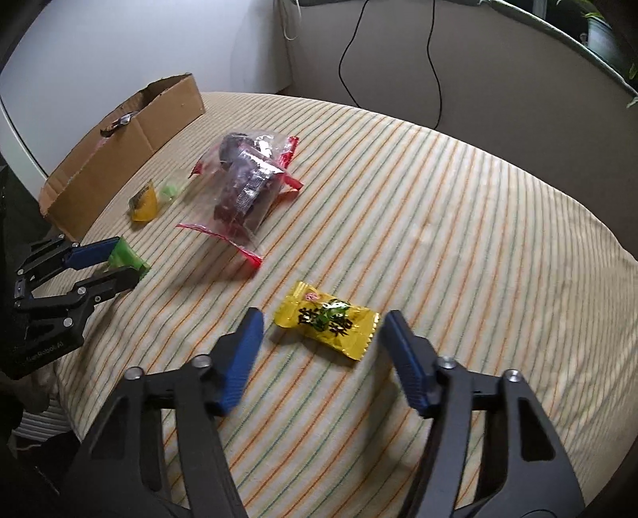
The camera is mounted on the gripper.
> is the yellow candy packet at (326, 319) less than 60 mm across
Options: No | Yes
Yes
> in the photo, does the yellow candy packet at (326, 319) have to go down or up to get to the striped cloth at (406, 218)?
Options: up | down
up
